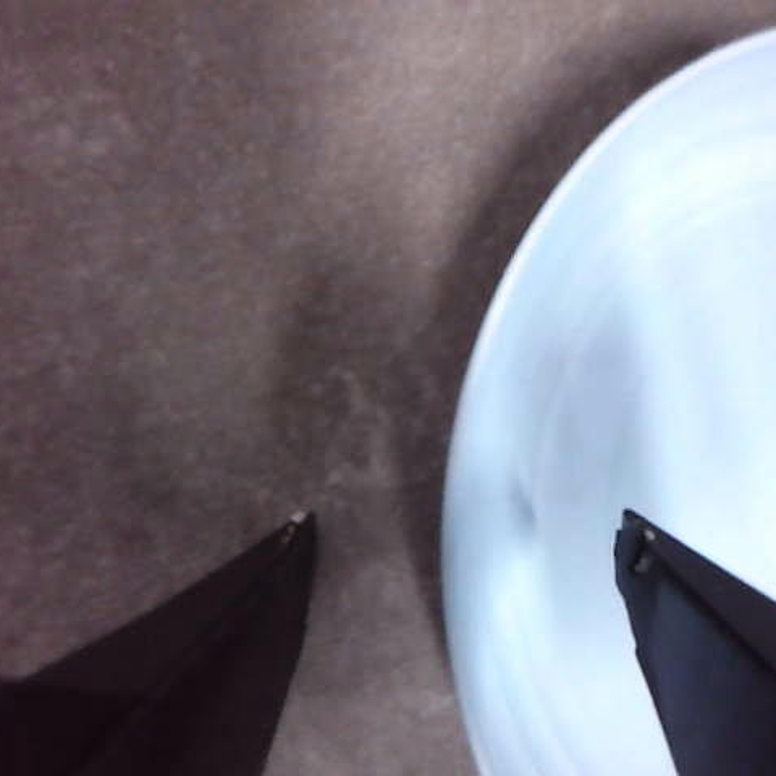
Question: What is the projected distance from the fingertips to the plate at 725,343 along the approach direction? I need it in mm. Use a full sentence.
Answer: The gripper's remaining advance to be level with the plate at 725,343 is 43 millimeters.

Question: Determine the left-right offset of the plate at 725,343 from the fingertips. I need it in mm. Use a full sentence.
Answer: The arm's lateral step to align the jaws with the plate at 725,343 is 58 millimeters right.

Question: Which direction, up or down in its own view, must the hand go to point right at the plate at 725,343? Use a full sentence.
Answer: Per the wrist feed, pointing the jaws at the plate at 725,343 needs a move up.

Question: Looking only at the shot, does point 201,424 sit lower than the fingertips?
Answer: No.

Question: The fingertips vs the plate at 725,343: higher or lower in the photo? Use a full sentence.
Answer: The fingertips are lower in the photo.

